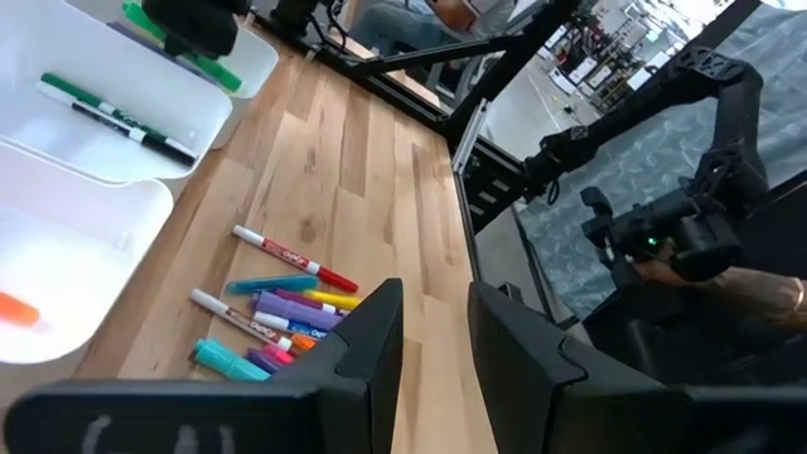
the red marker at pixel x=242, y=232 left/right of gripper	Left
left or right the purple marker at pixel x=267, y=303	Left
gap fingertips the teal marker at pixel x=217, y=357	25.1 centimetres
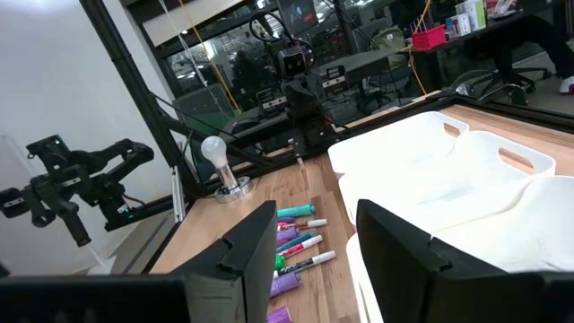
the purple marker at pixel x=285, y=283 left/right of gripper	Left
gap fingertips the teal marker at pixel x=306, y=210	39.2 centimetres
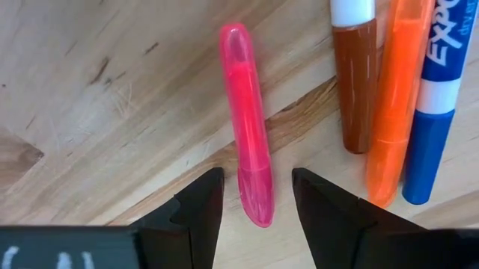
the orange marker at pixel x=412, y=11 left/right of gripper	Right
gap fingertips the pink marker at pixel x=255, y=174	1.8 centimetres
